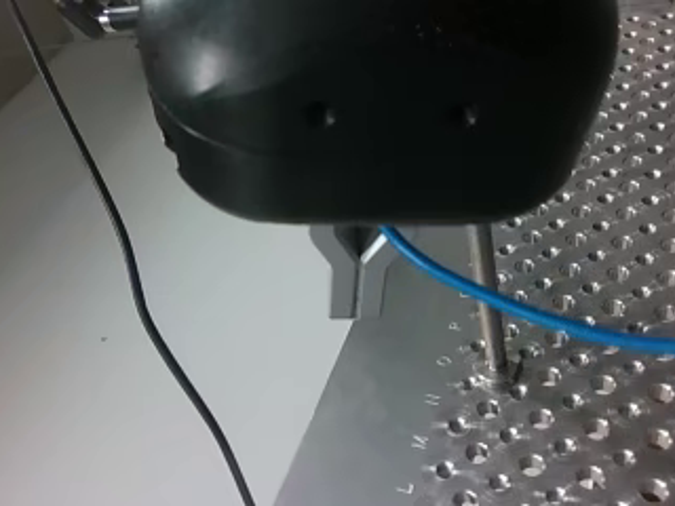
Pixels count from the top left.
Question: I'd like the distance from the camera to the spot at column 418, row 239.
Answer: 0.341 metres.

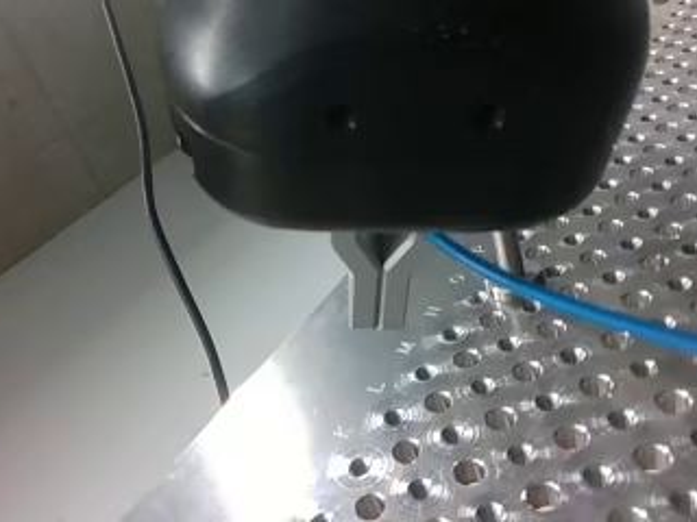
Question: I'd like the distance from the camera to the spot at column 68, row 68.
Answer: 2.437 metres.

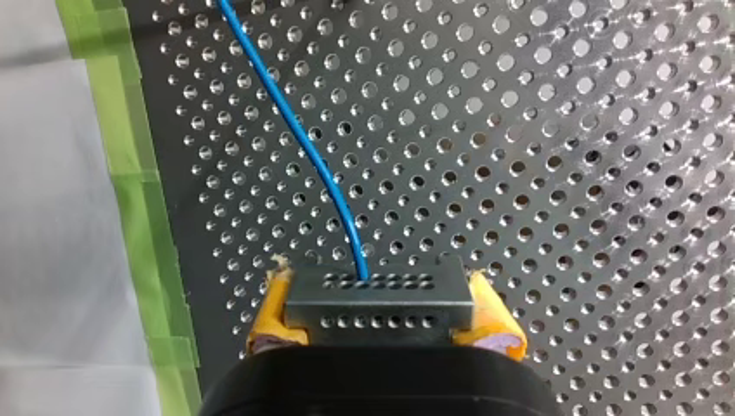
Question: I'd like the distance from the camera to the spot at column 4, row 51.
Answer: 0.374 metres.

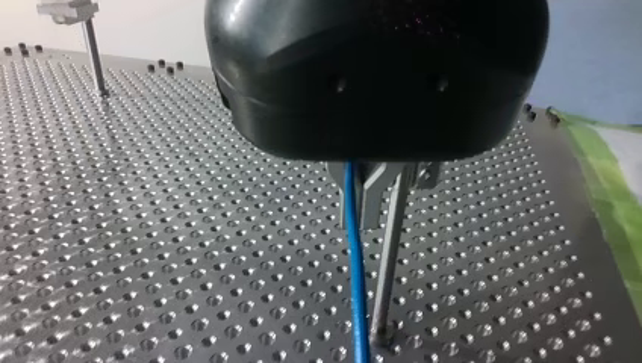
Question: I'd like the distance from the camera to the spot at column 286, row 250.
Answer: 0.324 metres.

